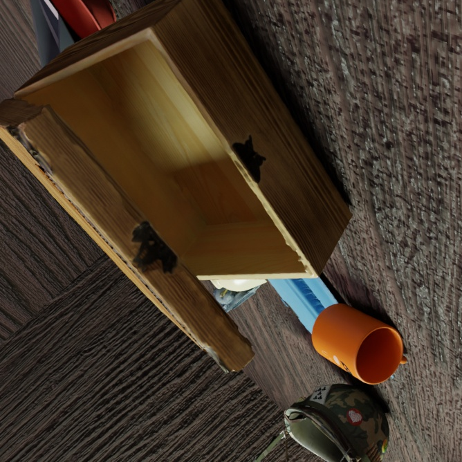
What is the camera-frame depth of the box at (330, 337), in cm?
97.1
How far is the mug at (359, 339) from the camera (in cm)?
83.9
